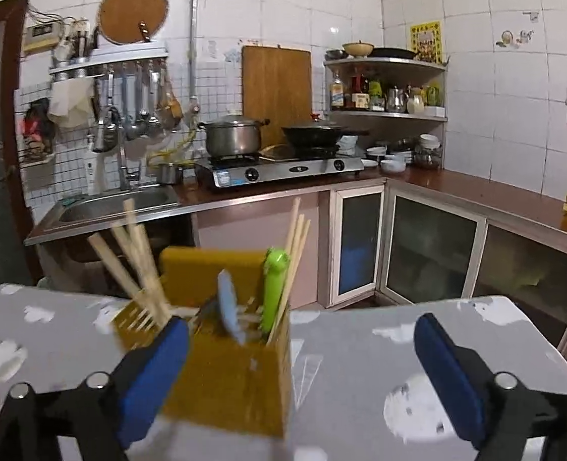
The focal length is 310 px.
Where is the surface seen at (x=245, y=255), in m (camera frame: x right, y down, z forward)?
(-0.035, 0.023, 0.288)

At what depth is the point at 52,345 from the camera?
351 mm

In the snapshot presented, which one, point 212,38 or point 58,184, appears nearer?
point 58,184

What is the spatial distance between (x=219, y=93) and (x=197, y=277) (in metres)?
1.45

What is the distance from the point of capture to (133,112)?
1.29 m

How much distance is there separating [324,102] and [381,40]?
0.73m

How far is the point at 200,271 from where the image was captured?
0.29 metres

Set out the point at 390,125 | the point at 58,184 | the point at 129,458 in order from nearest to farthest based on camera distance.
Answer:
1. the point at 129,458
2. the point at 58,184
3. the point at 390,125

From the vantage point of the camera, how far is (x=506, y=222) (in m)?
0.90

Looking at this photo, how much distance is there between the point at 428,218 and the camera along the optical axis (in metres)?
1.27

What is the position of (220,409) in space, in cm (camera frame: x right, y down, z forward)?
(-6.1, 16.6, 25.2)

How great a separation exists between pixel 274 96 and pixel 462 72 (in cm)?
111.7

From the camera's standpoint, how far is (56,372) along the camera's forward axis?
30.4 cm

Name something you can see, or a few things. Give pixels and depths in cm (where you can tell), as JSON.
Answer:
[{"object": "blue-grey spoon", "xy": [230, 305]}, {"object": "L-shaped kitchen counter", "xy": [475, 191], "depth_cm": 117.7}, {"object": "holder", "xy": [228, 383], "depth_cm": 23.7}, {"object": "green handle", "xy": [274, 287], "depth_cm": 26.6}]

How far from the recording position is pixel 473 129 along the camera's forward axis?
146.1 centimetres

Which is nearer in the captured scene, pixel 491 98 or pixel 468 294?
pixel 468 294

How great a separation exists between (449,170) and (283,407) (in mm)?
1833

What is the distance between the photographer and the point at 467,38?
51.43 inches
